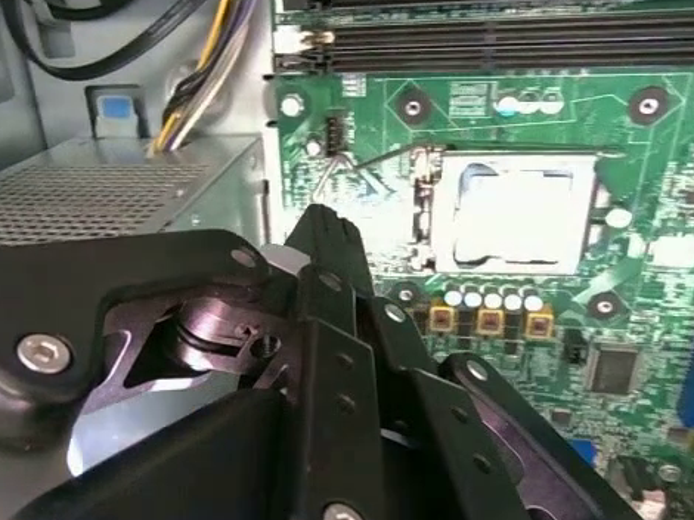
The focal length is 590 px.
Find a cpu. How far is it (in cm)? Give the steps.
Pixel: (521, 210)
Edges: (434, 210), (590, 214)
Span in pixels = sqrt((590 - 434)**2 + (214 - 210)**2) = 156 px
Physical span ~ 5.4 cm
Depth = focal length * physical span / span in pixels = 590 * 5.4 / 156 = 20.4 cm
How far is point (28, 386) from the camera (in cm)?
6.6
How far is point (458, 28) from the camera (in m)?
0.187
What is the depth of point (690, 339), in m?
0.220
